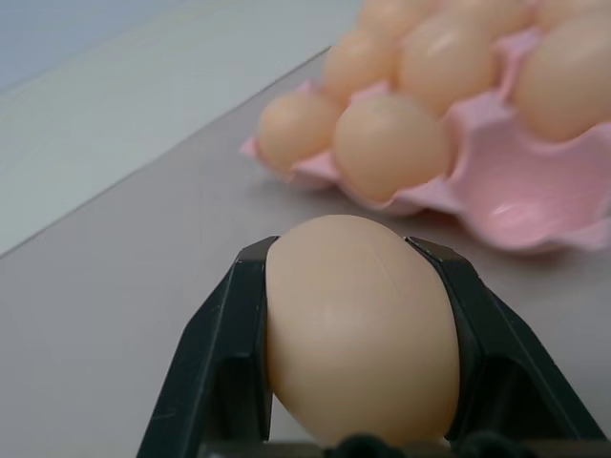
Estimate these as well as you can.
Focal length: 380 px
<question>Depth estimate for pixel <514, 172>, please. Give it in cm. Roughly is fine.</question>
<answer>13</answer>
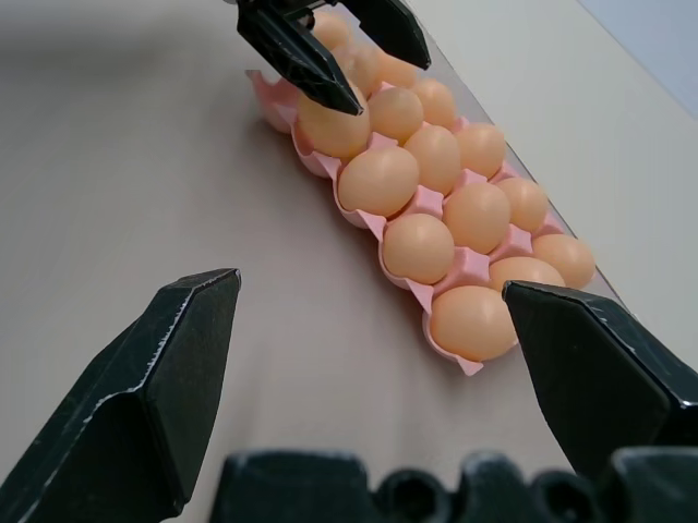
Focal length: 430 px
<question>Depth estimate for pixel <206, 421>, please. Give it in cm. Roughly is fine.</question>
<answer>8</answer>
